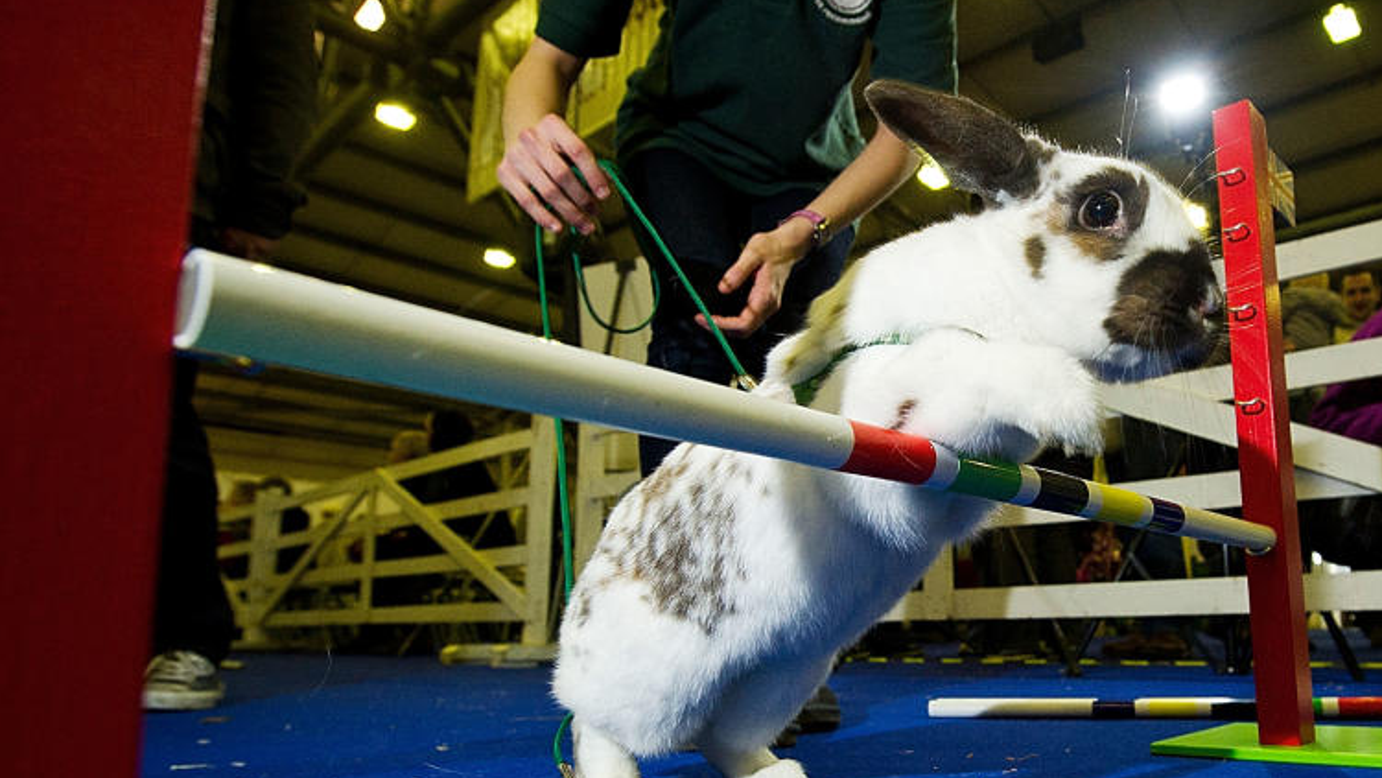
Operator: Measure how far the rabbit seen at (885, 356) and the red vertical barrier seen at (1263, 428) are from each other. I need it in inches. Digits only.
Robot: 16.5
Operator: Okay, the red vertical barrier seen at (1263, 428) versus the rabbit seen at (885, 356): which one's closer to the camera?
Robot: rabbit
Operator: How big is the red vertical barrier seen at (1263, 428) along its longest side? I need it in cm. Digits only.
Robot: 49.6
